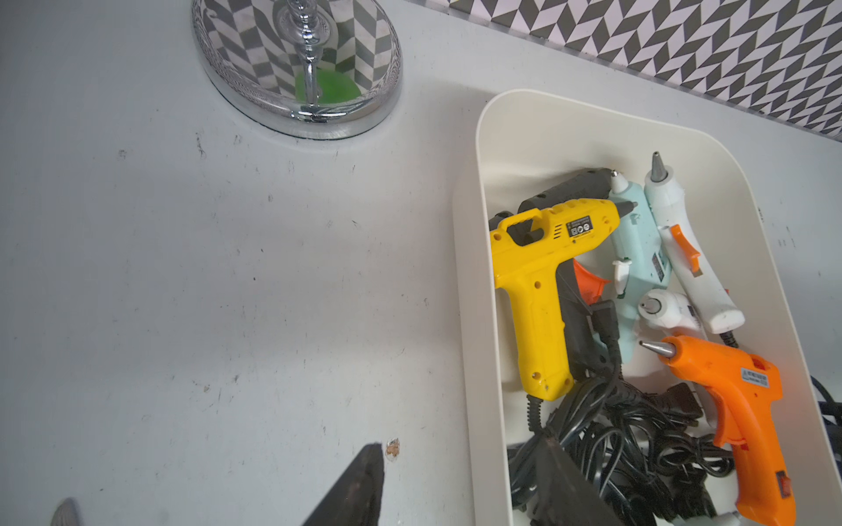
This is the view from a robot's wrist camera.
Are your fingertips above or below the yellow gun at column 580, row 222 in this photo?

below

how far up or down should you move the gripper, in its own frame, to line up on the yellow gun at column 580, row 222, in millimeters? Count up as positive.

22

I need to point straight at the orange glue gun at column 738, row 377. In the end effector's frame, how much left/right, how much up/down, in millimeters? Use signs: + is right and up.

[209, -63]

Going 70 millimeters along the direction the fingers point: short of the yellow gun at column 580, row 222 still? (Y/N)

Y

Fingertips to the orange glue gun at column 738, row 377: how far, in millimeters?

235

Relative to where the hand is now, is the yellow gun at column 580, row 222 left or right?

right

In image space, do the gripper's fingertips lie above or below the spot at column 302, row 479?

above

